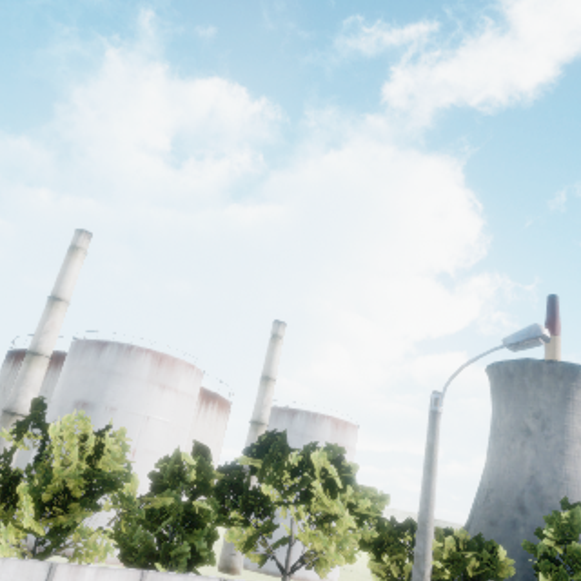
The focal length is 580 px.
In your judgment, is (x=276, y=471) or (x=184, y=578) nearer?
(x=184, y=578)

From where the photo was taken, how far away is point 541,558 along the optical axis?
3985cm

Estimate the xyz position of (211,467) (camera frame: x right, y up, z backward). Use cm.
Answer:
(-332, -751, -2524)

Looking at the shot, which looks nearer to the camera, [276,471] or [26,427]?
[26,427]

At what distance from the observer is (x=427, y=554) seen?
457 inches

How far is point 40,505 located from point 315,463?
42.1 ft

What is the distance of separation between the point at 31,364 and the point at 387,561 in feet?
104

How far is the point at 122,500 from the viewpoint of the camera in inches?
777

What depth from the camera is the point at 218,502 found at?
25803 millimetres

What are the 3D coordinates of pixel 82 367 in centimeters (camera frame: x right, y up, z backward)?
(-1850, -687, -5281)

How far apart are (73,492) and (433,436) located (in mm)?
11119

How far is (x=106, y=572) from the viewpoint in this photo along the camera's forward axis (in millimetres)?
17272

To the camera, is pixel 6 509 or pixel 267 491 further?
pixel 267 491

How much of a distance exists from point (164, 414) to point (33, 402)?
32.6 meters

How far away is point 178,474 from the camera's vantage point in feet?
83.1

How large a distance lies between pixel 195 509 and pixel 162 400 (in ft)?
95.5

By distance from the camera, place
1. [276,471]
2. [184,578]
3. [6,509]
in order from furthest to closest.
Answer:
[276,471]
[6,509]
[184,578]

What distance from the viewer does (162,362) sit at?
53505 millimetres

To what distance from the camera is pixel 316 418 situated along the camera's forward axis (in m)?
68.2

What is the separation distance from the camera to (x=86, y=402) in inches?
2017

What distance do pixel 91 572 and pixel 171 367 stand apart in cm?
3738

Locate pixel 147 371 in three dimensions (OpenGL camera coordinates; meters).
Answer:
(-12.66, -7.20, -52.66)

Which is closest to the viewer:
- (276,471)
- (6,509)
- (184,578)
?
(184,578)
